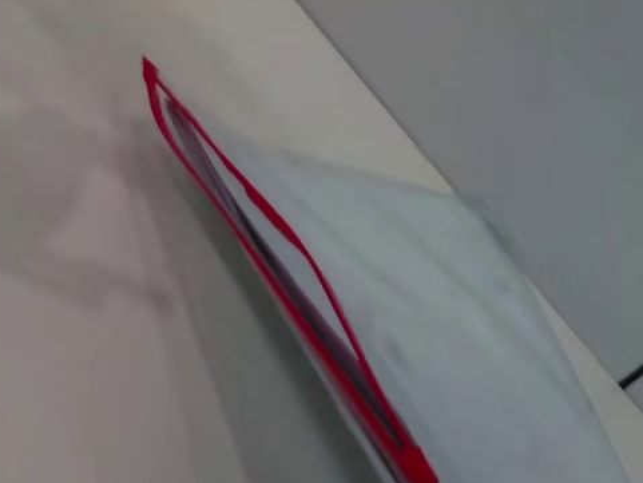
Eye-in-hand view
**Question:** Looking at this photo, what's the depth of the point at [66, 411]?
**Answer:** About 24.7 centimeters.

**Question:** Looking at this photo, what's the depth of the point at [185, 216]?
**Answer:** About 33.0 centimeters.

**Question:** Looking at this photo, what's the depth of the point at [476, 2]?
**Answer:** About 43.2 centimeters.

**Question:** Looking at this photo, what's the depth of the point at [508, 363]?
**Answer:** About 37.1 centimeters.

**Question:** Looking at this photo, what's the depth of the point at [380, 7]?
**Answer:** About 47.5 centimeters.

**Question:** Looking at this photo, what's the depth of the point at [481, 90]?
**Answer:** About 43.7 centimeters.

